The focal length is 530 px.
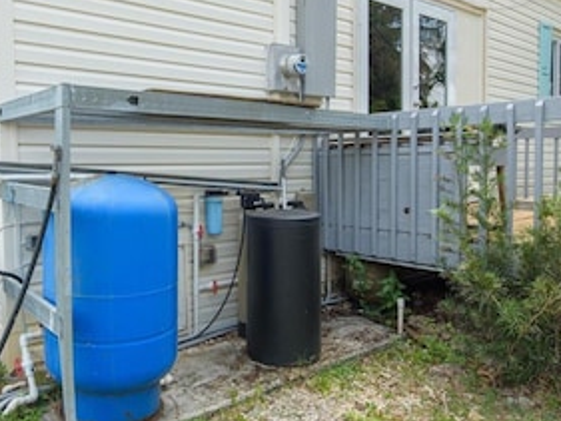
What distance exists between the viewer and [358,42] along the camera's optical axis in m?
5.61

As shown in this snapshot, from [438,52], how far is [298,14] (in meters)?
2.52

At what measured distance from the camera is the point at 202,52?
414 centimetres

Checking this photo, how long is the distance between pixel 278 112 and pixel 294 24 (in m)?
1.67

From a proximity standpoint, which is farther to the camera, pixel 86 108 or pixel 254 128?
pixel 254 128

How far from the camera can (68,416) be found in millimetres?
2365

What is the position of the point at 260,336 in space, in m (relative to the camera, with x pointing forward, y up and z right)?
(3.71, -0.84, -0.17)

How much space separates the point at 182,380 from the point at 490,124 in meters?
2.47

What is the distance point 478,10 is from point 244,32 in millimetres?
3899

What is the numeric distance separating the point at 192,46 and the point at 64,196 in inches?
85.8

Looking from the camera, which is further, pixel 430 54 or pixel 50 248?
pixel 430 54

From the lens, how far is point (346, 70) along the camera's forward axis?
17.9 feet

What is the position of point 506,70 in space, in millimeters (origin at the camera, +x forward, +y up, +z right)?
(7600, 1862, 2839)

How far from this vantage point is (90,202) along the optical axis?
100 inches

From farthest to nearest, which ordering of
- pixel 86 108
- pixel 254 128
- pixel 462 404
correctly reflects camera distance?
pixel 254 128, pixel 462 404, pixel 86 108

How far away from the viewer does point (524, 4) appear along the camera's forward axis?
7.87m

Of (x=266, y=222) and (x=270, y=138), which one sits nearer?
(x=266, y=222)

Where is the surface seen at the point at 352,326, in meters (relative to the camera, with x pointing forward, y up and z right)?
(4.68, -0.94, 0.54)

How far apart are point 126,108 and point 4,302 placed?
165cm

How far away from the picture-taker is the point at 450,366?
398 centimetres

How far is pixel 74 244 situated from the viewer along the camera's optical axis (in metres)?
2.53

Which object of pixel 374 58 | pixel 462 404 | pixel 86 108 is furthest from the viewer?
pixel 374 58

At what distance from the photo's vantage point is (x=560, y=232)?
3335mm
